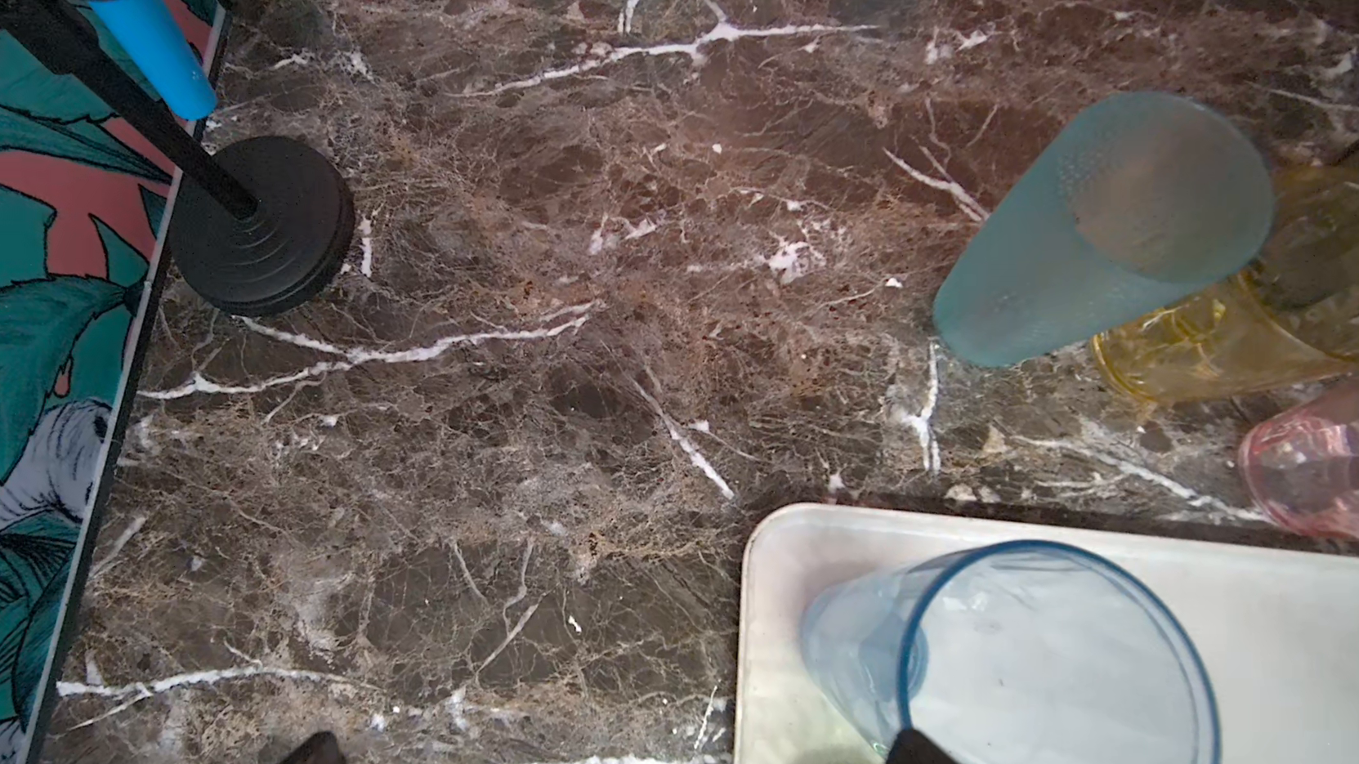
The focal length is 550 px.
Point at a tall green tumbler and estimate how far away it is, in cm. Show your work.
Location: (1134, 215)
Endpoints: (1050, 143), (1135, 317)
Size in pixels = √((1135 - 1050)² + (317 - 143)²) = 194 px
Actual size ≈ 7.4 cm
Depth = focal length × actual size / size in pixels = 550 × 7.4 / 194 = 21.0 cm
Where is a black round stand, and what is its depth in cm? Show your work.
Location: (257, 263)
Endpoints: (180, 270), (343, 180)
Size in pixels = √((343 - 180)² + (270 - 180)²) = 186 px
Actual size ≈ 11.1 cm
Depth = focal length × actual size / size in pixels = 550 × 11.1 / 186 = 32.8 cm
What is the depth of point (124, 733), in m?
0.298
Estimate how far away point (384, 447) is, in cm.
32.4
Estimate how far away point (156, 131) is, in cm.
27.1
